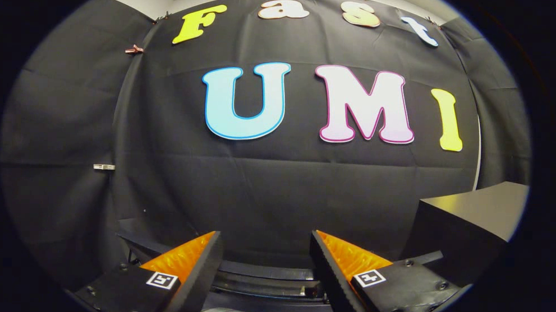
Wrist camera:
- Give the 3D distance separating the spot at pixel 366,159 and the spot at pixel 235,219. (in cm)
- ~51.7 cm
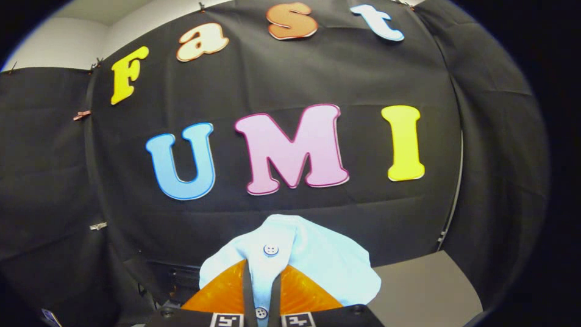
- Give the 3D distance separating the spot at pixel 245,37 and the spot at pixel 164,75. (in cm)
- ~40.1 cm
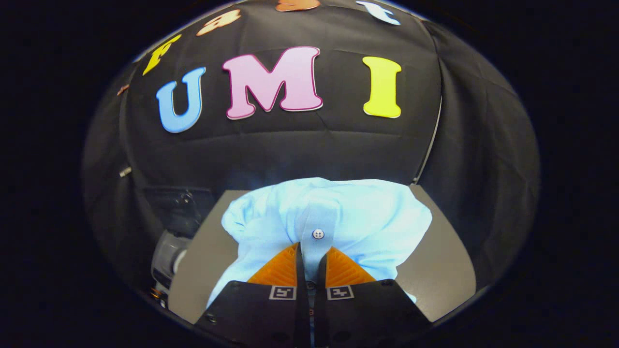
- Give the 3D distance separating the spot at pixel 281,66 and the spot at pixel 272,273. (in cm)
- ~62.1 cm
